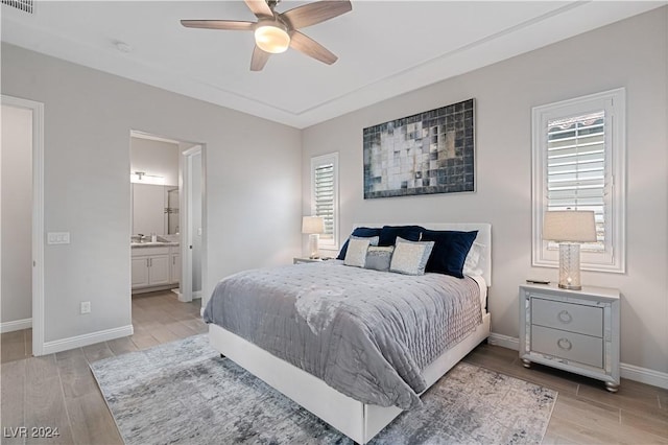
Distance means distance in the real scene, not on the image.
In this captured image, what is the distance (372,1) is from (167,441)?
336cm

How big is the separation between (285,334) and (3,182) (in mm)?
4302

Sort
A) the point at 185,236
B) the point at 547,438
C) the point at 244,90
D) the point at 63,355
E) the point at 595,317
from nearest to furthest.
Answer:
1. the point at 547,438
2. the point at 595,317
3. the point at 63,355
4. the point at 244,90
5. the point at 185,236

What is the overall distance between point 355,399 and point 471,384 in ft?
4.19

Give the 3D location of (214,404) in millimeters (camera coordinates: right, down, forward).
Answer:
(-845, 1288, 2148)

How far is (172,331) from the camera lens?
363cm

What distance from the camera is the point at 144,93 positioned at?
12.1ft

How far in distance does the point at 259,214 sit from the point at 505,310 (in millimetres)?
3603

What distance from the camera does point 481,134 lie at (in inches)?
132

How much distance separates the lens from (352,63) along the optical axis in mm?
3324

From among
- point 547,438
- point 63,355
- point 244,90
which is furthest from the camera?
point 244,90

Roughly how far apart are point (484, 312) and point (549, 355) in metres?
0.69

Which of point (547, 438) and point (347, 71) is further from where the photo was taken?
point (347, 71)

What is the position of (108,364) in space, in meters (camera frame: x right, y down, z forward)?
(-2.07, 1.30, 2.78)

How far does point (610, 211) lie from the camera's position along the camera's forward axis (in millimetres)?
2582

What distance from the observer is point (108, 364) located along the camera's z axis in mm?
2783

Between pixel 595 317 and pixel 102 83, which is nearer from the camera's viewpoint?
pixel 595 317

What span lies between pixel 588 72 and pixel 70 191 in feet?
16.9

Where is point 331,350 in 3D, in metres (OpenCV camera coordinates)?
(-0.02, 0.75, 1.79)

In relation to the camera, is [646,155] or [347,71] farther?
[347,71]

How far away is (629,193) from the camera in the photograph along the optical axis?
8.20ft

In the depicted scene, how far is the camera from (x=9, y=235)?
12.5 feet

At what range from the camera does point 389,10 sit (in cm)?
251
